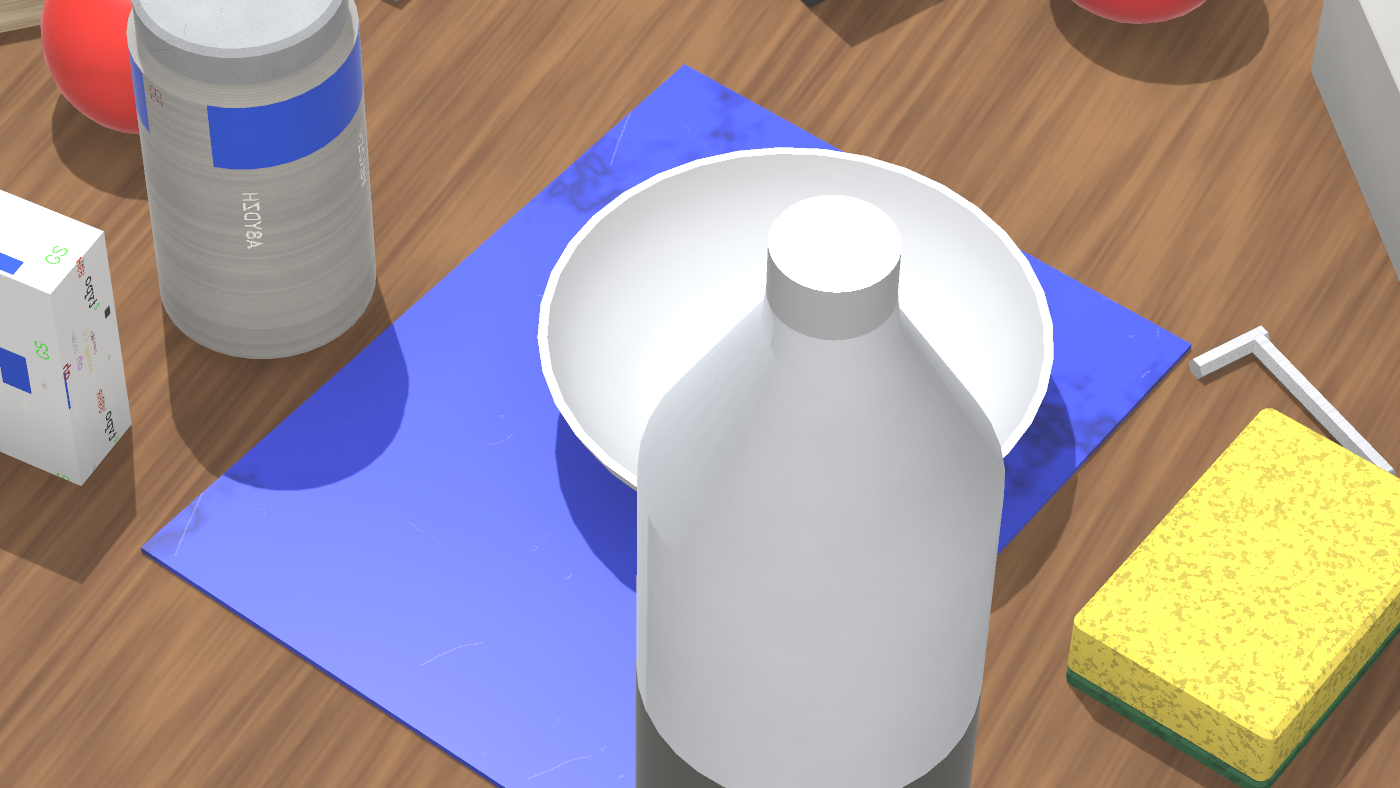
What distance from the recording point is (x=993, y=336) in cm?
125.0

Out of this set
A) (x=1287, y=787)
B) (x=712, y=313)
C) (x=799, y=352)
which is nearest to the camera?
(x=799, y=352)

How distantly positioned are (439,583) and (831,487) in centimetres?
32.9

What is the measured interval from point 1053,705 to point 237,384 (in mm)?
284

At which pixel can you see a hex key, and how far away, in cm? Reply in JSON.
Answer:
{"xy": [1293, 384], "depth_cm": 126.1}

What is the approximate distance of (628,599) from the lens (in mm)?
1203

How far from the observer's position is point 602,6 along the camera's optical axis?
1380 mm

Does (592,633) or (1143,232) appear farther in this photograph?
(1143,232)

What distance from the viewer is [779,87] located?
1.35 metres

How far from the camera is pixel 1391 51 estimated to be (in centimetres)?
128.3

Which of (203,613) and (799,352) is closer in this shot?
(799,352)

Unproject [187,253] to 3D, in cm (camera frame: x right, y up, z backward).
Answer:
(-16.1, 4.4, -123.2)

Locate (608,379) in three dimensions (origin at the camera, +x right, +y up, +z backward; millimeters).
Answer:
(-29, 5, -1244)

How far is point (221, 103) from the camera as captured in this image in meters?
1.18

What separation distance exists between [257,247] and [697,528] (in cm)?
34.5

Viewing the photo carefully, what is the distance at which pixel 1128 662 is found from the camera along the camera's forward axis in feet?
3.80

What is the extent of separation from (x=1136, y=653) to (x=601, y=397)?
7.63 inches

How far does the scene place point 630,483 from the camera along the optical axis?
118.6 centimetres
